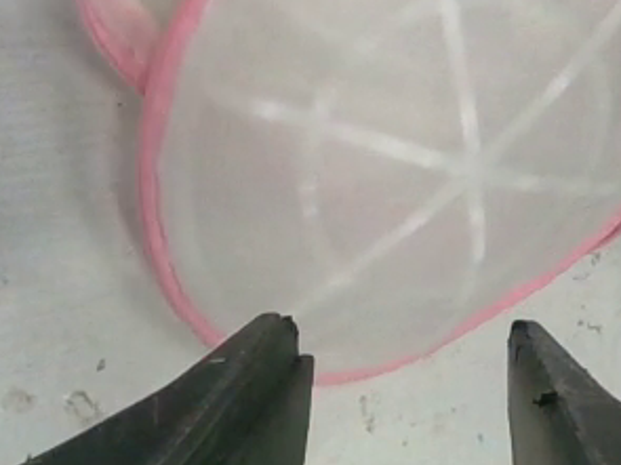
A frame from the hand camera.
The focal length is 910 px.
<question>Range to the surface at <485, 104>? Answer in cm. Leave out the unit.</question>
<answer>23.1</answer>
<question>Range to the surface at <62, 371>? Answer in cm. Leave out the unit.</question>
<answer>23.5</answer>
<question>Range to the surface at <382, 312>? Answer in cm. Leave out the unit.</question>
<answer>24.7</answer>
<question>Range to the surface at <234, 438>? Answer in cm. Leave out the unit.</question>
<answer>10.2</answer>
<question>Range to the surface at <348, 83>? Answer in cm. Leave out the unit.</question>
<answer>21.5</answer>
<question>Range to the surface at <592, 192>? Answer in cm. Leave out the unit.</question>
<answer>26.2</answer>
